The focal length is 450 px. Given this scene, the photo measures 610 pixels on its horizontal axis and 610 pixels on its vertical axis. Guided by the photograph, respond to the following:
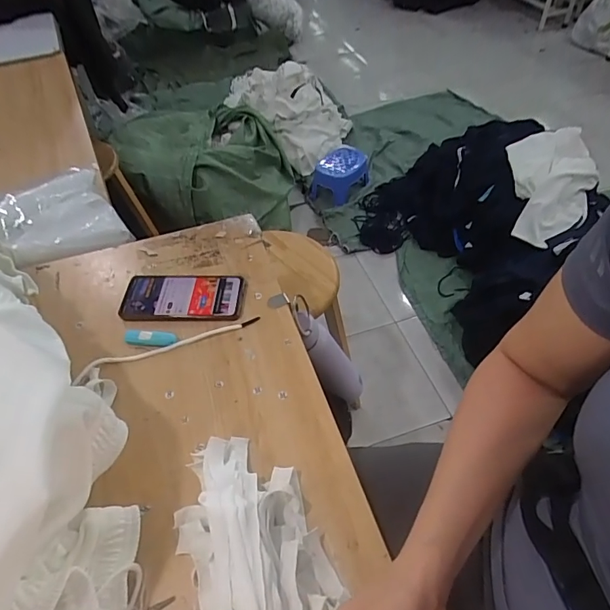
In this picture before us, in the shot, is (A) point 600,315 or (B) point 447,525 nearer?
(A) point 600,315

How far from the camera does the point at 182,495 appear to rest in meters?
0.467

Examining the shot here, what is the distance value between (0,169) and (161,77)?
1811mm

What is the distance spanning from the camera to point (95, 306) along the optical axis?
641 millimetres

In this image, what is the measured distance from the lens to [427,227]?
5.672 ft

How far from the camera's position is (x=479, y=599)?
37.7 centimetres

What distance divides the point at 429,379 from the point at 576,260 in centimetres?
119.7

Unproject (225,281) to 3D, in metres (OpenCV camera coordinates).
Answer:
(-0.113, -0.034, 0.650)

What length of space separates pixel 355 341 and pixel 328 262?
2.011 ft

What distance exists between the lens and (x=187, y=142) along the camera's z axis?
5.379 feet

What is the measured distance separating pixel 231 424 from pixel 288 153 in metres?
1.718

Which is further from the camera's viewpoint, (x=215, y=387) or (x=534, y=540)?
(x=215, y=387)

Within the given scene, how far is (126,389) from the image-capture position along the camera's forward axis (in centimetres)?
54.9

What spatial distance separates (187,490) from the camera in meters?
0.469

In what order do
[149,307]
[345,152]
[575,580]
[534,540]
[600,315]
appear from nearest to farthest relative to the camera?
[600,315] < [575,580] < [534,540] < [149,307] < [345,152]

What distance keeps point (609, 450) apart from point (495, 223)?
1.463 metres

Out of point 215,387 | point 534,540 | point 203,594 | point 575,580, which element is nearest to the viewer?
point 575,580

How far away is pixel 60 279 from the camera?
681mm

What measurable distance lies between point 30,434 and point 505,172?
5.399 feet

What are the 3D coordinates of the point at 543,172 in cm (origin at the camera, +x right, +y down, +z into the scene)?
(79.3, -43.8, 149.8)

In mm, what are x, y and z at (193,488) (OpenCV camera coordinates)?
(-116, 192, 468)

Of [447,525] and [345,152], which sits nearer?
[447,525]

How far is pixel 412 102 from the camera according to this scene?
2.307 metres
